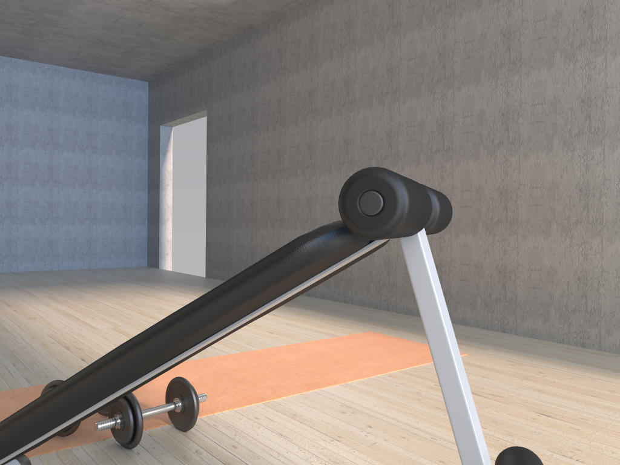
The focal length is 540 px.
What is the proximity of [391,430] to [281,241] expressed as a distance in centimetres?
363

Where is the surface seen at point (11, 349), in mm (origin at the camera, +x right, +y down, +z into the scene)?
(-1577, 615, 2834)

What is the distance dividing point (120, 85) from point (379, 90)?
4.93 m

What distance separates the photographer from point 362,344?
304 centimetres

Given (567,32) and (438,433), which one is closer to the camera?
(438,433)

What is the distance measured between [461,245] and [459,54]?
131 centimetres

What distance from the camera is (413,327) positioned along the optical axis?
3.54m

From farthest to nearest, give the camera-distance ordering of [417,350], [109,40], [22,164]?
[22,164] → [109,40] → [417,350]

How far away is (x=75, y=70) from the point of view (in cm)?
741

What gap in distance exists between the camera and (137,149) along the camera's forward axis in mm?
7964

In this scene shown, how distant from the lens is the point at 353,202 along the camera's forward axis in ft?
1.97

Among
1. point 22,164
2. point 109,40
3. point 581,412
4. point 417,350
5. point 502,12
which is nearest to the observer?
point 581,412

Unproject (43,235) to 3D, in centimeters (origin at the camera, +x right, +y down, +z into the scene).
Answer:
(-358, 4, 720)

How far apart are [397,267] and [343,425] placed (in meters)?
2.40

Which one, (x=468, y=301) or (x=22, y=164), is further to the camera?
(x=22, y=164)

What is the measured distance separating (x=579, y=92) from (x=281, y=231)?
9.94 feet

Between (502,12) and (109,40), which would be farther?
(109,40)

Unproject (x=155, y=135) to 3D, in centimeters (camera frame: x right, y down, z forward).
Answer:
(-226, -141, 783)

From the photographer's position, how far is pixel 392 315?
4.00m

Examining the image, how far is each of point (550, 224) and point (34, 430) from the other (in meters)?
2.98

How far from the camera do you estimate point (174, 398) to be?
178 cm

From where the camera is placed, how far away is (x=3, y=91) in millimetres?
6874

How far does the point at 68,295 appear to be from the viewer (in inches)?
191
